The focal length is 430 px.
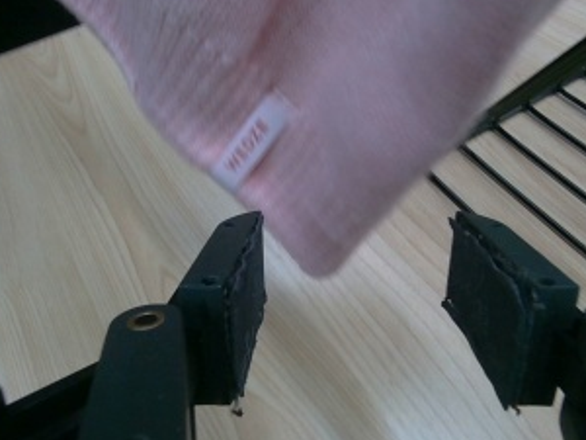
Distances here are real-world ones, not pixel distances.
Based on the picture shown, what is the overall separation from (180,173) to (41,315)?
11.2 centimetres

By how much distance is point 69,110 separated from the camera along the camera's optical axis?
32.9 cm

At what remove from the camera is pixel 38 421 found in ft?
0.21

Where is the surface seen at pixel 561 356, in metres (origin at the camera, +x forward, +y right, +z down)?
(0.069, 0.046, 0.023)

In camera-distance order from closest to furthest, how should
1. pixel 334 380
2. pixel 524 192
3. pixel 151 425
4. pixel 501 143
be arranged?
pixel 151 425
pixel 334 380
pixel 524 192
pixel 501 143

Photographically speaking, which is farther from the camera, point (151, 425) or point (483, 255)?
point (483, 255)

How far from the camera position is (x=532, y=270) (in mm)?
73

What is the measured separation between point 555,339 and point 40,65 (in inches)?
16.47

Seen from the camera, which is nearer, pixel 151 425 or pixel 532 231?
pixel 151 425

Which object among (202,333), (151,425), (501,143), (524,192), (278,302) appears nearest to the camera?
(151,425)

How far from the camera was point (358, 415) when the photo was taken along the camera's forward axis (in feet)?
0.61

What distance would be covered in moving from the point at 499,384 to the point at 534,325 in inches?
0.64

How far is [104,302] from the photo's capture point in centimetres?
23.4

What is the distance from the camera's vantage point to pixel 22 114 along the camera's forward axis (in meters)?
0.33

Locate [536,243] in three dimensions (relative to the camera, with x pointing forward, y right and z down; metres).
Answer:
(0.225, 0.134, 0.013)

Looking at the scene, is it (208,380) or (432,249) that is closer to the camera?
(208,380)

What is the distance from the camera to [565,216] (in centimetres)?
23.3

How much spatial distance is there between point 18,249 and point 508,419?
0.907 feet

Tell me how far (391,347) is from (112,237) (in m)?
0.17

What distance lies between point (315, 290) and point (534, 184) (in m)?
0.15

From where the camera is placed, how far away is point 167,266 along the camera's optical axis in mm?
242

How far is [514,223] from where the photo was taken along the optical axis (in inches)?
9.21

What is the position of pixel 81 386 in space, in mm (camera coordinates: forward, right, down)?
(67, -33, 26)
